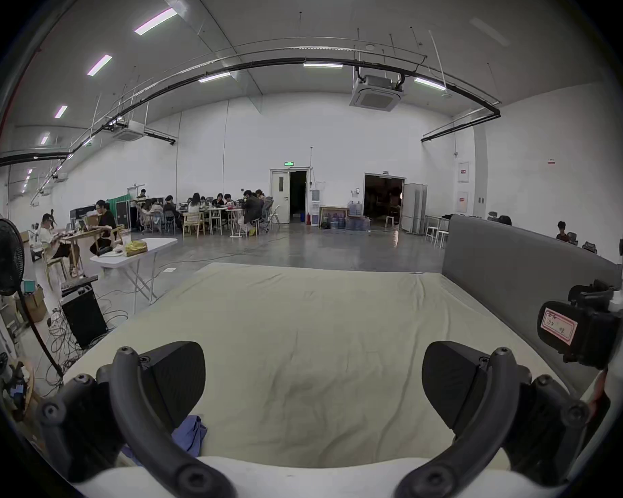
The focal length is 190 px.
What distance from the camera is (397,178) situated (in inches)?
264.20

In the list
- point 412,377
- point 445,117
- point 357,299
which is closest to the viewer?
point 412,377

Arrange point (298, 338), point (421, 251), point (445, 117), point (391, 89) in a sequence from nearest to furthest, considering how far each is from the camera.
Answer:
1. point (298, 338)
2. point (391, 89)
3. point (421, 251)
4. point (445, 117)

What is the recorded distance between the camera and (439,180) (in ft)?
21.166

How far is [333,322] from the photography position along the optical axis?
82.9cm

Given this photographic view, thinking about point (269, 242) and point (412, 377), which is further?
point (269, 242)

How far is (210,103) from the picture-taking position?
5.871 m

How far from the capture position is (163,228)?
512.4 centimetres

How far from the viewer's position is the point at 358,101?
3.346 metres

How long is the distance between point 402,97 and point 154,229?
26.534 ft

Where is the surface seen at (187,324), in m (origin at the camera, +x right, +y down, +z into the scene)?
(-0.566, 0.344, 0.718)

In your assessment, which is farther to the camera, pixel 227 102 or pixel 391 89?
pixel 227 102

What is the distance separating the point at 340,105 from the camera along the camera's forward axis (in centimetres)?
590.8

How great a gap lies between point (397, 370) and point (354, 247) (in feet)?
12.713

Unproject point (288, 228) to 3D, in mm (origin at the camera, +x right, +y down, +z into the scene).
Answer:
(-763, -669, 6335)

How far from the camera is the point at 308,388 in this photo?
48.7cm

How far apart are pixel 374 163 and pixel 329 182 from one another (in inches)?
74.11

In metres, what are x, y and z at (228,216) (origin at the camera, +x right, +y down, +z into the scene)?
(-2.517, -1.002, 5.456)

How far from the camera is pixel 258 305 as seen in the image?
942mm

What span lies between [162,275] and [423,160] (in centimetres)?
868.9

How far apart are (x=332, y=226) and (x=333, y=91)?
5.229m

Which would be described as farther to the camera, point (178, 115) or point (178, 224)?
point (178, 115)

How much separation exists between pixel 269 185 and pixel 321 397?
7198 millimetres
